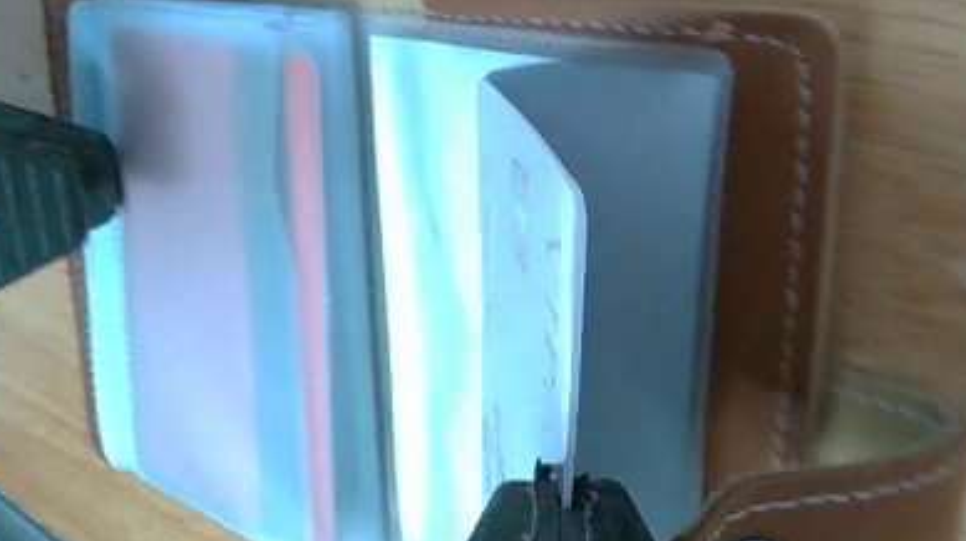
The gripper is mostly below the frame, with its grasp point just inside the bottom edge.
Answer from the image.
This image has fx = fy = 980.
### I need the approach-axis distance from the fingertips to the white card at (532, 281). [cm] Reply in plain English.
1.2 centimeters in the pointing direction.

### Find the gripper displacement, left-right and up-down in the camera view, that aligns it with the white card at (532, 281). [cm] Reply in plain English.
Go 0.3 centimeters to the left and 2.1 centimeters up.

